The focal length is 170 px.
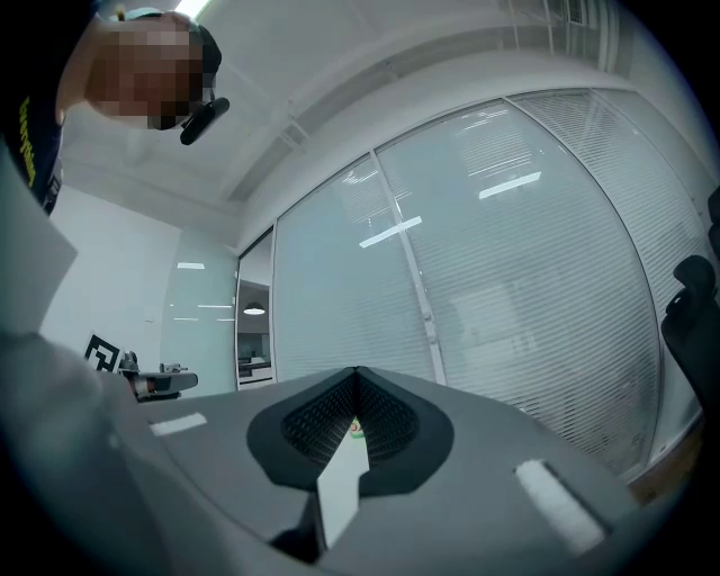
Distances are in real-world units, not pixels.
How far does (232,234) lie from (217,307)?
44.34 inches

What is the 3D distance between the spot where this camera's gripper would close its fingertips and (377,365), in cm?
70.5

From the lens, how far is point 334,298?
0.934 meters

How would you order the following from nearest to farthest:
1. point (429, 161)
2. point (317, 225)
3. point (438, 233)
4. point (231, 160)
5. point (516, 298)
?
point (516, 298), point (438, 233), point (429, 161), point (317, 225), point (231, 160)

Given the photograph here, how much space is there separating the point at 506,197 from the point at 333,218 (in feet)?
3.188

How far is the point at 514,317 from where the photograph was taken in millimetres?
483

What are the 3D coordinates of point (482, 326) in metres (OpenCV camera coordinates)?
(0.457, 0.155, 0.542)

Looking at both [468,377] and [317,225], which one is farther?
[317,225]

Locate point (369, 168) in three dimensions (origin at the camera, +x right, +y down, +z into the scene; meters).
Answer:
(0.069, -0.796, 1.015)

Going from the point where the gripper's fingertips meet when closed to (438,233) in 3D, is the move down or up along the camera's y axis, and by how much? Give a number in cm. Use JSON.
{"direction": "up", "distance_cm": 28.5}

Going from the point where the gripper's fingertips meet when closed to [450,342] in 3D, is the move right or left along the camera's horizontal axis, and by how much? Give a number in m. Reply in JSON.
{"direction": "right", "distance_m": 0.360}

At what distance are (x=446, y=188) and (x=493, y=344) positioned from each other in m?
0.728

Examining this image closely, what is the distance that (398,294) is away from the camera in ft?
2.468

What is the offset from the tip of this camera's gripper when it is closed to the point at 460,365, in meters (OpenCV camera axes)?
(0.391, 0.250, 0.446)

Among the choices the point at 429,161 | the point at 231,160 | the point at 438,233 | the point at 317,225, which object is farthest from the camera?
the point at 231,160

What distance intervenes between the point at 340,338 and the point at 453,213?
0.825 meters

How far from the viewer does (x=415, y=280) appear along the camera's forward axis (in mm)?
714

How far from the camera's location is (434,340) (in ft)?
2.036

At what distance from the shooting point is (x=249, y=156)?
5.220 ft

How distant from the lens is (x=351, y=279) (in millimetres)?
901

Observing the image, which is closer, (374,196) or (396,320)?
(396,320)

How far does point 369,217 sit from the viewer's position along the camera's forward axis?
92.7 cm

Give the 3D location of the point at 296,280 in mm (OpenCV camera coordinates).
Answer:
(-438, -32, 1137)

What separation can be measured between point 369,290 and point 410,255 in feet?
0.842

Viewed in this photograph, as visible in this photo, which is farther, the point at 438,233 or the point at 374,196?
the point at 374,196

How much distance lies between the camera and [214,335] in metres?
1.447

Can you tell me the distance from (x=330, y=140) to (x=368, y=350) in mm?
1901
